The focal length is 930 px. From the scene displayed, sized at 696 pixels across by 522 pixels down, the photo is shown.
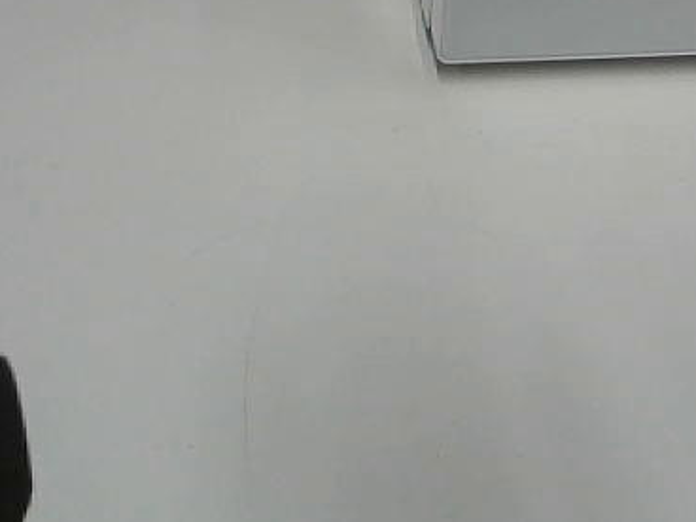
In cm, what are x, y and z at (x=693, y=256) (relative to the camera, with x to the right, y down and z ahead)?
(16.9, -0.2, 45.4)

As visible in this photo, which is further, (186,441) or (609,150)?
(609,150)

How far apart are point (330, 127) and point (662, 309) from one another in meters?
0.198

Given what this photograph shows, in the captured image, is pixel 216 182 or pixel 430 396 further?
pixel 216 182

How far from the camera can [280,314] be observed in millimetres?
438

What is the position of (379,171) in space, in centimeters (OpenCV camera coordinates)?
(1.6, -4.7, 49.0)

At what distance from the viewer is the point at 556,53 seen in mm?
520

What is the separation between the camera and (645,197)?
1.565ft

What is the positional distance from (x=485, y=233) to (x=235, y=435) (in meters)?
0.156

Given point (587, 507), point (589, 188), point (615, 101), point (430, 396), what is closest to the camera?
point (587, 507)

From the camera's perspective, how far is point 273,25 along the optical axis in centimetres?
56.3

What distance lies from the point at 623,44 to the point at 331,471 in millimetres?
292

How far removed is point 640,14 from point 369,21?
0.162m

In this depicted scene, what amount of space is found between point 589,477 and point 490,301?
9.1 centimetres

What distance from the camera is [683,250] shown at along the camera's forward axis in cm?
45.6

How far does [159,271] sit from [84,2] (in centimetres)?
21.9

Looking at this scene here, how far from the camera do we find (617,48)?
51.9 cm

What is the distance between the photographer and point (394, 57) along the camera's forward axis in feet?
1.785

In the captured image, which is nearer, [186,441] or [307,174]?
[186,441]

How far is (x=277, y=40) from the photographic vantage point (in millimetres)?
554

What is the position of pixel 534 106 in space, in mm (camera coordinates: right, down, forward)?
(105, -87, 517)

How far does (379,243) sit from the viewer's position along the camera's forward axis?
462 millimetres

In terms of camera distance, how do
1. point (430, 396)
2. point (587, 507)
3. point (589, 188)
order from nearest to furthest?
point (587, 507) → point (430, 396) → point (589, 188)
